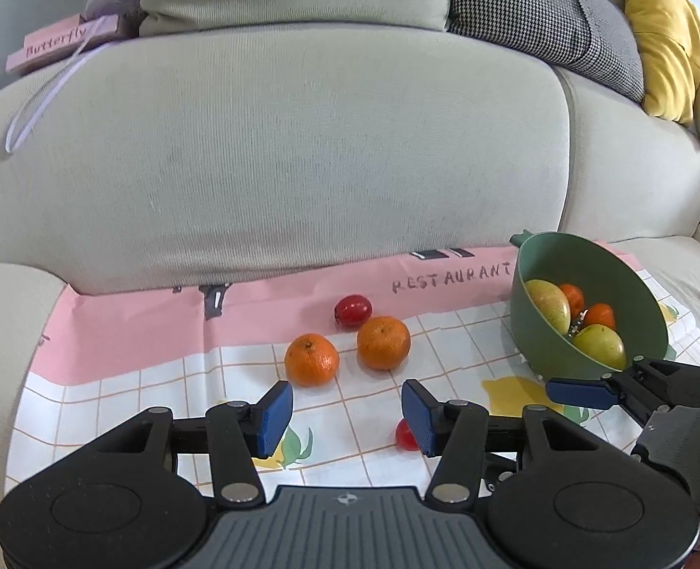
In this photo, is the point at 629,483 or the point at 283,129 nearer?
the point at 629,483

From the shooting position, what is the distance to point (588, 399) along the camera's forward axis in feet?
0.599

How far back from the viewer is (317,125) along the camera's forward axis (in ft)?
1.207

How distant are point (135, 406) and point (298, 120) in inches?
13.01

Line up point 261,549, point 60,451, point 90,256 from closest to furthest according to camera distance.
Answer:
point 261,549
point 60,451
point 90,256

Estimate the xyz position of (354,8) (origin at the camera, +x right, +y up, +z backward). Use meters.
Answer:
(0.005, 0.343, -0.349)

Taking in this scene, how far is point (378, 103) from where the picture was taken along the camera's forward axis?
1.239 ft

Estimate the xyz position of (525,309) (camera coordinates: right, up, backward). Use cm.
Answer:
(15.8, -2.1, -29.5)

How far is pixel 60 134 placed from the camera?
0.929 ft

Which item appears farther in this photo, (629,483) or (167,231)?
(167,231)

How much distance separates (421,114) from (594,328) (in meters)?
0.310

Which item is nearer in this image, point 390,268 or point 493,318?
point 493,318

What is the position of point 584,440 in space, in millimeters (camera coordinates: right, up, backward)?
(60, -38, -70)

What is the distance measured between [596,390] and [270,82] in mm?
404

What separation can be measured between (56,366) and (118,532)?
362mm

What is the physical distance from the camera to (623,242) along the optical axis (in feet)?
1.926

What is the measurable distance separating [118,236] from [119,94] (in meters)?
0.166

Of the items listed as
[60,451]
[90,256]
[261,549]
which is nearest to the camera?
[261,549]

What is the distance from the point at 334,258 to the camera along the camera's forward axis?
43.8 centimetres

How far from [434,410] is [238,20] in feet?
1.443

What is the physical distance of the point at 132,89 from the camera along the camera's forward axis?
0.299 meters

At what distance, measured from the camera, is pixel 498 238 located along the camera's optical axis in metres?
0.498

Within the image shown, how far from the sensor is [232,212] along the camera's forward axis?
0.379m
